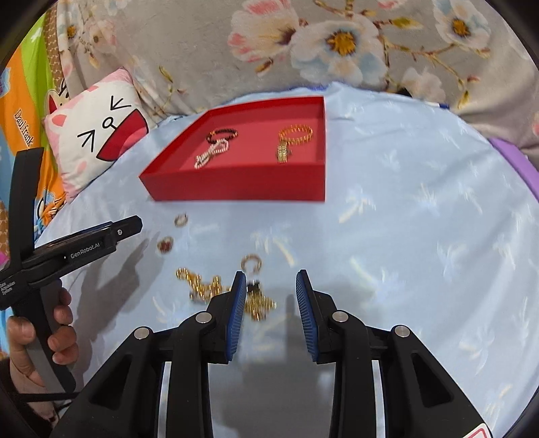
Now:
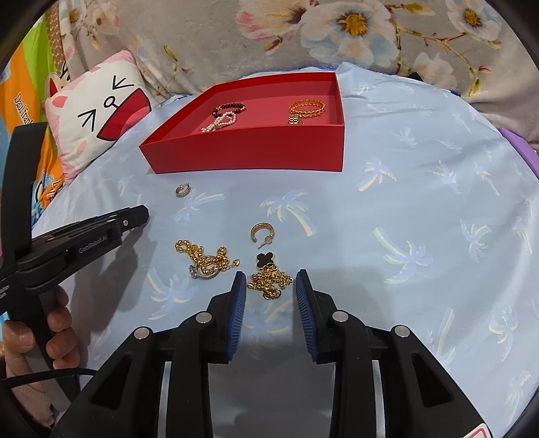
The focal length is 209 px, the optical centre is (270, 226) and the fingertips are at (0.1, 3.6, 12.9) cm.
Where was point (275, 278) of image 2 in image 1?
[262, 303]
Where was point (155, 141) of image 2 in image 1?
[153, 171]
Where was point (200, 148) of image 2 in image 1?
[196, 181]
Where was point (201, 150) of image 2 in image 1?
[196, 182]
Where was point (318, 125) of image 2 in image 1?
[301, 164]
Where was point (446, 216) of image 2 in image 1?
[423, 241]
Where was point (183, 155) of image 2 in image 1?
[180, 187]
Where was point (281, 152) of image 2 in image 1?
[268, 187]
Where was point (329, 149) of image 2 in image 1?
[312, 182]
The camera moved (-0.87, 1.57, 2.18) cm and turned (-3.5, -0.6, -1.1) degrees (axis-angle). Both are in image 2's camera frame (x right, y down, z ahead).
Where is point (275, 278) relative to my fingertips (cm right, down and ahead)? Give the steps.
In image 1: (262, 303)
Lens distortion: small
Without the rotation = (262, 303) rotated by (3.5, 0.6, 1.1) degrees = (263, 289)
Parallax in x = 263 - 275 = -12 px
Pixels from centre = 263 - 270 = -7 px
Depth = (focal length * move right - pixels from centre * move ahead) / parallax = (209 * (-0.87) - (-7) * 2.18) / (-12) = (-181.83 - (-15.26)) / (-12) = -166.57 / (-12) = 13.9 cm
Right of the camera = (x - centre x) * depth / focal length = (275 - 270) * 13.9 / 209 = 0.3 cm
Down from the camera = (y - centre y) * depth / focal length = (278 - 226) * 13.9 / 209 = 3.5 cm
From the fingertips = (right, down, depth) - fingertips = (0.3, 3.5, 13.9) - (0.1, 3.6, 12.9) = (0.2, -0.1, 1.0) cm
If I closed now, would that point be between the fingertips? maybe
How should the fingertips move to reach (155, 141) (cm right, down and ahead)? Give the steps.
In image 1: (153, 171)
Lens distortion: too large to triangulate
Depth ≈ 23.7 cm
Right of the camera ≈ -15.9 cm
Down from the camera ≈ -11.8 cm
From the fingertips = (right, down, depth) - fingertips = (-15.9, -11.8, 23.7) - (0.1, 3.6, 12.9) = (-16.0, -15.4, 10.8) cm
If I closed now, would that point be between the fingertips? no
